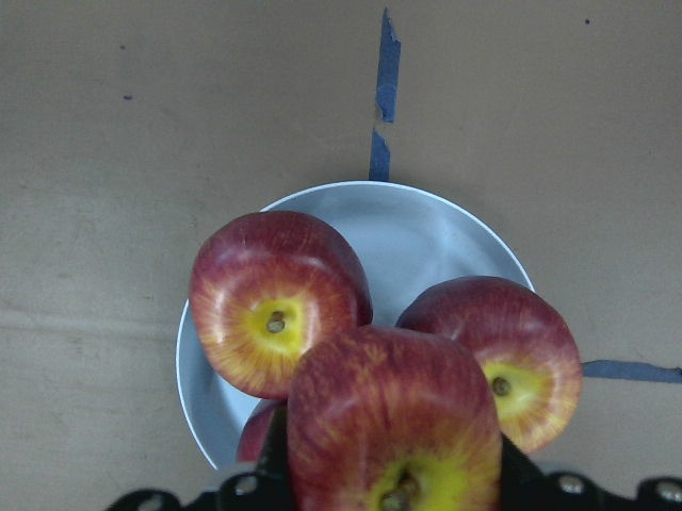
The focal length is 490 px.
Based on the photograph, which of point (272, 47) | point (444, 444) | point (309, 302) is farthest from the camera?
point (272, 47)

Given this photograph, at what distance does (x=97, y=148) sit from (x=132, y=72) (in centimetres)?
4.2

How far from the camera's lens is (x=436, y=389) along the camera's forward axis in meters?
0.117

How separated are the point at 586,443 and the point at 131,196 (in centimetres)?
27.6

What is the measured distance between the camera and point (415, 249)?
248 mm

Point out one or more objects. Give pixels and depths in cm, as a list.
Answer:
- plate (427, 229): 24.2 cm

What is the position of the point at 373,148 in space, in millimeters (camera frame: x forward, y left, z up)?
(246, -13, 52)

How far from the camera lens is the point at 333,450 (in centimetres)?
11.3

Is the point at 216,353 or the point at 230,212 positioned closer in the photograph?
the point at 216,353

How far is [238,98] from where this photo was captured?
24.4 centimetres

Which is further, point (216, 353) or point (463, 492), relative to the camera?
point (216, 353)

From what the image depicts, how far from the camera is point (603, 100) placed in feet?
0.796

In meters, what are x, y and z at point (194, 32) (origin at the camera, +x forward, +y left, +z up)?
(0.239, 0.074, 0.107)

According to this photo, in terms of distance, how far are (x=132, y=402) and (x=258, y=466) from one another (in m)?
0.181

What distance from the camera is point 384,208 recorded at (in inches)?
9.32

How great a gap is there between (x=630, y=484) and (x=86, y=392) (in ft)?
0.995

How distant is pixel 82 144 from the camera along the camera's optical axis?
0.247 m

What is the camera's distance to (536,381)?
0.190 metres
